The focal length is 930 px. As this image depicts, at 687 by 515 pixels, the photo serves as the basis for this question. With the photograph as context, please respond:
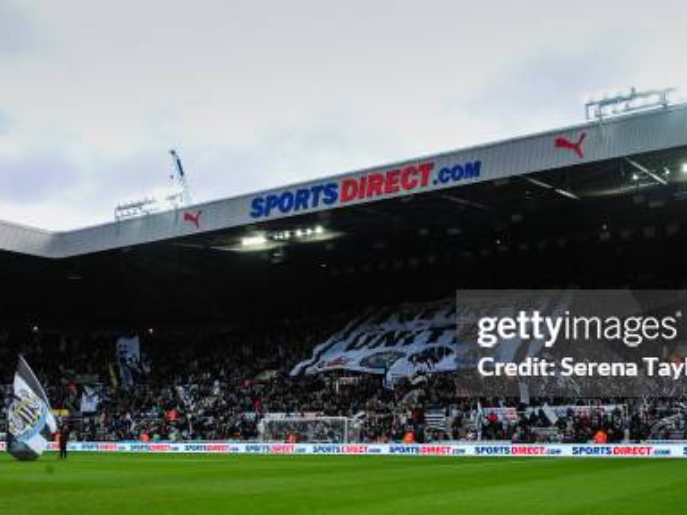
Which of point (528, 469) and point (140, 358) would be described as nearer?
point (528, 469)

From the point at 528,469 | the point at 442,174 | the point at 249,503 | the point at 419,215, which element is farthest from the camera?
the point at 419,215

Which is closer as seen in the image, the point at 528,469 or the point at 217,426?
the point at 528,469

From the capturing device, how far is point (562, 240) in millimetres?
50011

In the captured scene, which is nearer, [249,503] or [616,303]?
[249,503]

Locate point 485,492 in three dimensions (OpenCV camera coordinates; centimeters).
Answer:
(262, 433, 1709)

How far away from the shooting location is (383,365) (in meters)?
49.3

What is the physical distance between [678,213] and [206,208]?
901 inches

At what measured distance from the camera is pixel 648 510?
44.8 feet

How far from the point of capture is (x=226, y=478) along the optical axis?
70.4 ft

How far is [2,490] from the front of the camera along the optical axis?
57.5 feet

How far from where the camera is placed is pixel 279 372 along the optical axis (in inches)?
2156

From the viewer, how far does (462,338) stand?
47724mm

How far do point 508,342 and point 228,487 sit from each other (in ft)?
93.2

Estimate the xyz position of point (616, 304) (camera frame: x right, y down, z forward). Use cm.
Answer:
(1341, 233, 4555)

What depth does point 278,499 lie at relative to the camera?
15.7 m

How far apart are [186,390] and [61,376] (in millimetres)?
12346

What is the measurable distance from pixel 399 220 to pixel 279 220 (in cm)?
609

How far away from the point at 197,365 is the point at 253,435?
48.2 ft

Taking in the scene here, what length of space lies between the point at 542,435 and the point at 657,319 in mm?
8257

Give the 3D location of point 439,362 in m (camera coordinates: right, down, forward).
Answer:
(4.85, 5.30, 47.06)

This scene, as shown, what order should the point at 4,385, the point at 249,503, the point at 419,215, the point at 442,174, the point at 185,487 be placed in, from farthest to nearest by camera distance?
the point at 4,385
the point at 419,215
the point at 442,174
the point at 185,487
the point at 249,503

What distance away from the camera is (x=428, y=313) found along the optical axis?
52.6 metres
